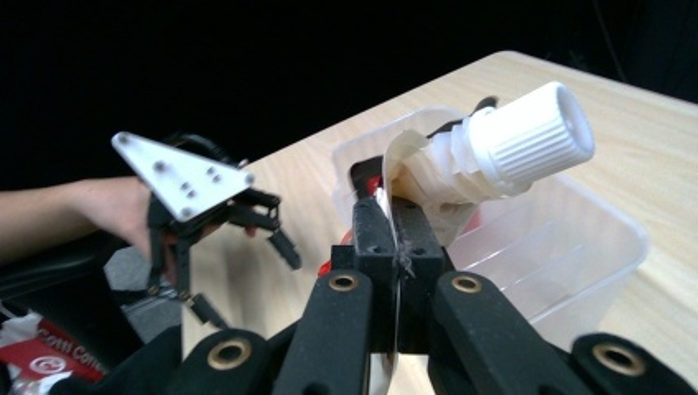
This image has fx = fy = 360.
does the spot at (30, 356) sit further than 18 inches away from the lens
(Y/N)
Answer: Y
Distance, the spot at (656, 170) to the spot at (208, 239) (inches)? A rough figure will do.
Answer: 19
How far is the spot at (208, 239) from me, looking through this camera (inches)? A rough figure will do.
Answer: 18
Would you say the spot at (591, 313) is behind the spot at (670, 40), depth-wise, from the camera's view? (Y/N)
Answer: N
